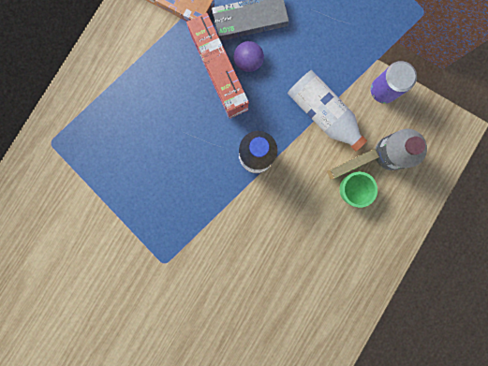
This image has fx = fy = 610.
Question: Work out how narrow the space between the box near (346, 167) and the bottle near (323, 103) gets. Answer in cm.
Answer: ~1 centimeter

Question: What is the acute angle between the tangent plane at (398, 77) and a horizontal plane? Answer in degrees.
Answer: ~0 deg

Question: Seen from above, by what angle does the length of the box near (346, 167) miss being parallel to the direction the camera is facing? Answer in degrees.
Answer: ~60 deg

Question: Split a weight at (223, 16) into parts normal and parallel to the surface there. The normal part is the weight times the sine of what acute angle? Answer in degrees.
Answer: ~90 deg

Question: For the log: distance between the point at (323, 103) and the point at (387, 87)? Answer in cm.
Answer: ~12 centimeters

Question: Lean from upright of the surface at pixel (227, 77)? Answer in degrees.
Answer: ~90 deg

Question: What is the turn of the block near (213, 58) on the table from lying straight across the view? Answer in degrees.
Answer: ~65 deg

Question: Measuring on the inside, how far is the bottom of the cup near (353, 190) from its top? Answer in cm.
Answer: ~5 centimeters

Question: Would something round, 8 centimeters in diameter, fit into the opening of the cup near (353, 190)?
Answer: no

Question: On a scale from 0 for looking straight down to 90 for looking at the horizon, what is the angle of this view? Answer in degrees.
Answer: ~2 deg

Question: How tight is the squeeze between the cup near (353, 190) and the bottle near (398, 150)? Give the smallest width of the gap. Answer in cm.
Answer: ~3 centimeters

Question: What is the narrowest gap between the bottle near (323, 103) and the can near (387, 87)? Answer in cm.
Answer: ~6 centimeters

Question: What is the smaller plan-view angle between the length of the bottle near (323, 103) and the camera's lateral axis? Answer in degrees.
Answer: ~47 deg

